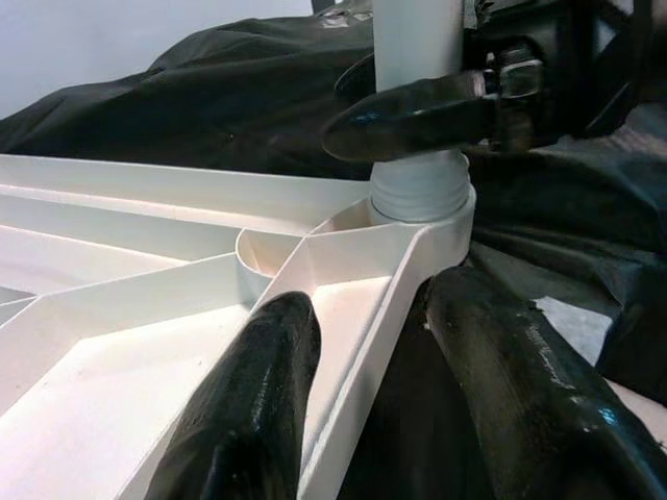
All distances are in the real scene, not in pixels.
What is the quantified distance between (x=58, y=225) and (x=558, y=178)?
0.324 m

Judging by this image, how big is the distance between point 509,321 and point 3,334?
0.214 metres

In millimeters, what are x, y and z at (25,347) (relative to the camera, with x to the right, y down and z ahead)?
(-142, 44, 191)

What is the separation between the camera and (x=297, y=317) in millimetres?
85

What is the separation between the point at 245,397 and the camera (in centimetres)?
6.2

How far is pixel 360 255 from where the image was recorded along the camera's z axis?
0.190 m

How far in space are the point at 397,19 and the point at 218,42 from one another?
1.394 feet

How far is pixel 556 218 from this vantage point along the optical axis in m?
0.225

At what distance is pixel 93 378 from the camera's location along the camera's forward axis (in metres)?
0.187

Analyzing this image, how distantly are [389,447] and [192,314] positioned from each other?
0.372 ft

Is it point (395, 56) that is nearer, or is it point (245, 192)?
point (395, 56)

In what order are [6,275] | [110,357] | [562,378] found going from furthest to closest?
1. [6,275]
2. [110,357]
3. [562,378]

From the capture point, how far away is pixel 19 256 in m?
0.285

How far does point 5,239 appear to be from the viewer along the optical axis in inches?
11.98

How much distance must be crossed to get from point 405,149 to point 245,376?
4.80 inches

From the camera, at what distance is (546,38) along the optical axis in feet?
0.479

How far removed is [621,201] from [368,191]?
134 millimetres

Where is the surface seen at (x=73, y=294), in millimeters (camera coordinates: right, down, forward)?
(-127, 21, 203)

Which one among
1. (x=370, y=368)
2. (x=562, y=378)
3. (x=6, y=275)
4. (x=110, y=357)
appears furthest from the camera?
(x=6, y=275)

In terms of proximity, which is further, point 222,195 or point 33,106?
point 33,106

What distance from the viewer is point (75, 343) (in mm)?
205

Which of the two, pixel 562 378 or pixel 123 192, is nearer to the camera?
pixel 562 378

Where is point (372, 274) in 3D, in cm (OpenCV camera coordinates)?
(1.6, 1.1, 19.2)
